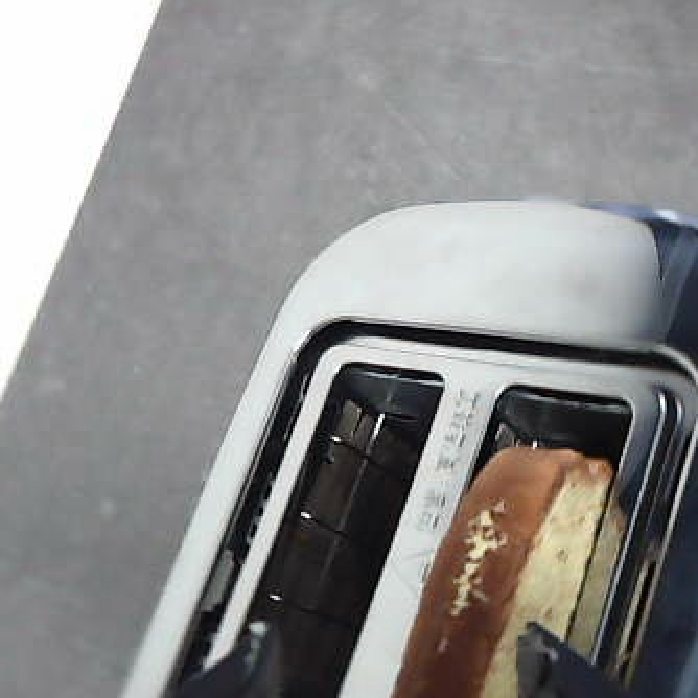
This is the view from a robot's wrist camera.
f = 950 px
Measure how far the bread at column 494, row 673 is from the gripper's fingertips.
50 mm.
